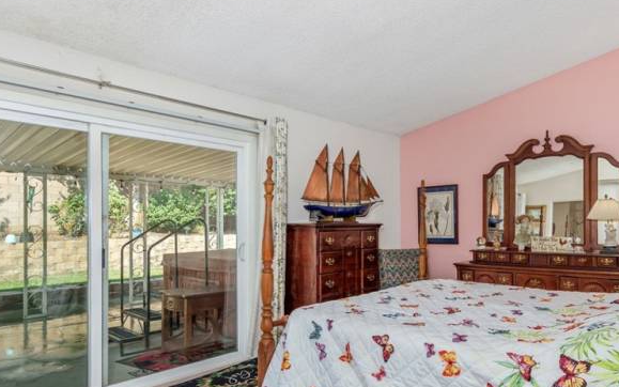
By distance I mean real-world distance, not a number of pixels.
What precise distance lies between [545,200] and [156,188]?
143 inches

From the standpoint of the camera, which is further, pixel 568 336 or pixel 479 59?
pixel 479 59

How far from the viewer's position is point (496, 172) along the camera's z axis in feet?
14.9

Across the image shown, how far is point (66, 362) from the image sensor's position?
3.01 m

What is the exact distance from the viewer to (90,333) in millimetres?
3035

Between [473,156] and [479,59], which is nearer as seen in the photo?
[479,59]

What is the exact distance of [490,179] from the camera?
15.1 feet

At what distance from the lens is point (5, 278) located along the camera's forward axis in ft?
9.28

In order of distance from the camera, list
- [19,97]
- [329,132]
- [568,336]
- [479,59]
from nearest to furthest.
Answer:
[568,336] < [19,97] < [479,59] < [329,132]

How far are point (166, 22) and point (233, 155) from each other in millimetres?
1417

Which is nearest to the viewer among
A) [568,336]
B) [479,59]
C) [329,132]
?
[568,336]

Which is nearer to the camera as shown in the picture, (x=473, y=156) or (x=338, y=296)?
(x=338, y=296)

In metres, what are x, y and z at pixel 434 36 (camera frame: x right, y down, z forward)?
(0.94, -1.17, 3.24)

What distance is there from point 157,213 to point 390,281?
252 cm

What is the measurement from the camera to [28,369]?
2883mm

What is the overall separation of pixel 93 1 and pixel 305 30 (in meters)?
1.23

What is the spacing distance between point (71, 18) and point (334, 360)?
2361 millimetres

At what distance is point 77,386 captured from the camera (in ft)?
9.85

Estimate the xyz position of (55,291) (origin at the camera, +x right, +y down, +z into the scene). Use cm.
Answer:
(-166, 65, 298)

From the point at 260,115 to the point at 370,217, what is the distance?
74.2 inches

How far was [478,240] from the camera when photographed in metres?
4.46

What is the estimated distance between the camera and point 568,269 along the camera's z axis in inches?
146

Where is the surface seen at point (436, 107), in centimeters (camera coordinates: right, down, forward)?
(141, -94, 471)
